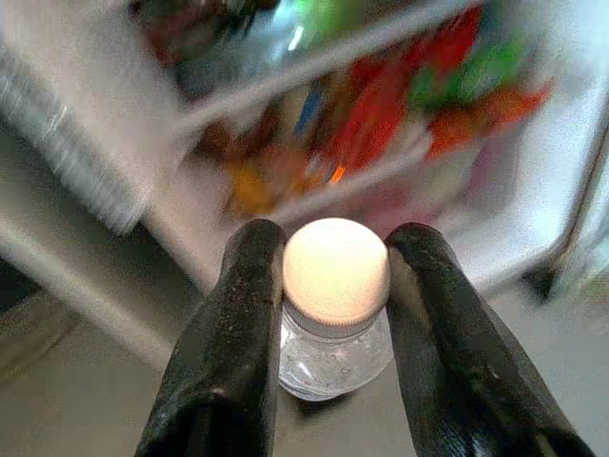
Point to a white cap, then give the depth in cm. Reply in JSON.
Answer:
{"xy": [335, 268], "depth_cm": 9.1}

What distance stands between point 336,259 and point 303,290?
0.036ft

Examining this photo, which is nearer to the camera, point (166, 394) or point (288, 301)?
point (166, 394)

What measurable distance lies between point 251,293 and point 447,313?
0.03 metres

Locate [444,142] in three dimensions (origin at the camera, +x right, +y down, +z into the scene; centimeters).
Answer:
(14.5, -9.0, 41.2)

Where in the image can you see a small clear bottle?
(335, 362)

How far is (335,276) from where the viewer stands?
0.297 feet

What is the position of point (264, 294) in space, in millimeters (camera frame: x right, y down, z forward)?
(-8, 12, 70)

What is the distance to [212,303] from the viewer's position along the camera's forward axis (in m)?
0.07

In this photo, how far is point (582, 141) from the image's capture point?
42.5 centimetres

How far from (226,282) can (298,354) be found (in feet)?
0.14

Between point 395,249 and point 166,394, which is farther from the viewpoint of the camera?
point 395,249

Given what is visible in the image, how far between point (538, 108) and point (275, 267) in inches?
17.79

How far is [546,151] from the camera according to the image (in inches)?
18.43

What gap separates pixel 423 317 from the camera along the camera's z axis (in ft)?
0.23

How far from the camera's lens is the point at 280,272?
0.08 meters

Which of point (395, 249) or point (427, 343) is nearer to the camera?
point (427, 343)

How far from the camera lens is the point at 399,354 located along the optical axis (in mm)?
84

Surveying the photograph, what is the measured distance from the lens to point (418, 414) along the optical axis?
0.07m
